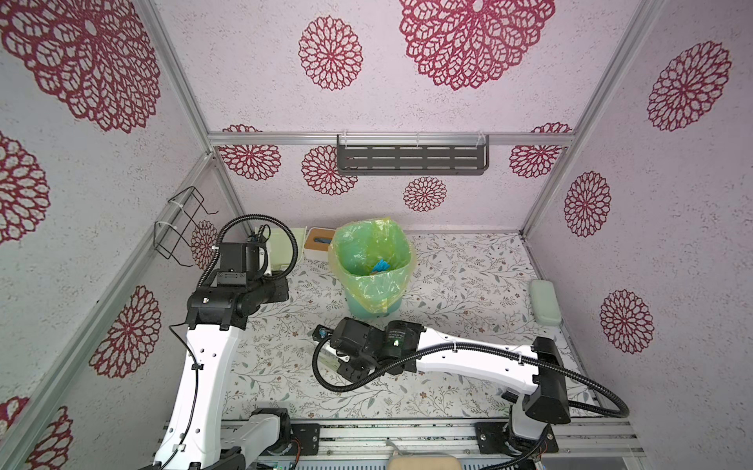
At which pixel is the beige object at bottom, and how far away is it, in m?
(395, 461), 0.702 m
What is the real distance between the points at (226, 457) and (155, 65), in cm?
90.8
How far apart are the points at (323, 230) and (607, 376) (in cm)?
105.5
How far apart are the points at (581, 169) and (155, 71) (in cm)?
126.4
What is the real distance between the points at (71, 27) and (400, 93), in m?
0.709
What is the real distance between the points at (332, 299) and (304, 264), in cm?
20.1
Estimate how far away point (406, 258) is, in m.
0.841
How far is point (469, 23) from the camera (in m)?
0.728
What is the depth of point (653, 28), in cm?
70.5
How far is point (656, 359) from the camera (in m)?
0.715
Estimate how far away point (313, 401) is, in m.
0.822
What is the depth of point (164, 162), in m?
0.772
